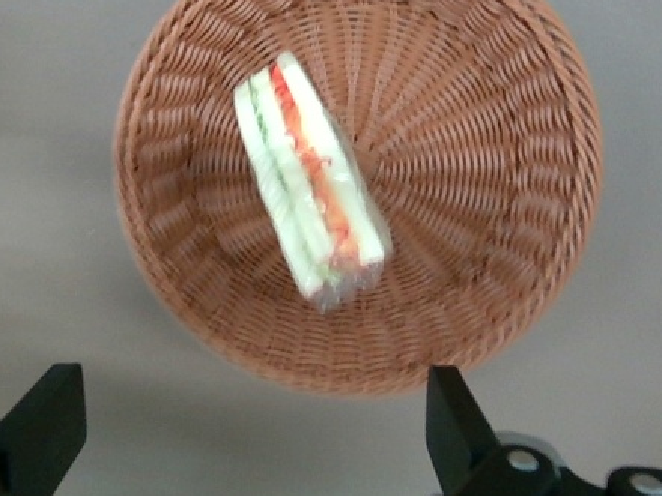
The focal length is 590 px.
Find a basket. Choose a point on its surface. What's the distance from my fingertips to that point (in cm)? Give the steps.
Where the fingertips would meet: at (260, 373), depth ≈ 16.3 cm
Basket: at (479, 269), depth ≈ 39.8 cm
Forward = object depth − fingertip depth = 39.8 − 16.3 = 23.5 cm
Right of the fingertips ≈ 13.2 cm
Down from the fingertips ≈ 0.4 cm
Straight-line distance = √(forward² + right² + down²) = √(23.5² + 13.2² + 0.4²) = 27.0 cm
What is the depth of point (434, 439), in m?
0.14
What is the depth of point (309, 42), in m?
0.38
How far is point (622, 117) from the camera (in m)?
0.39
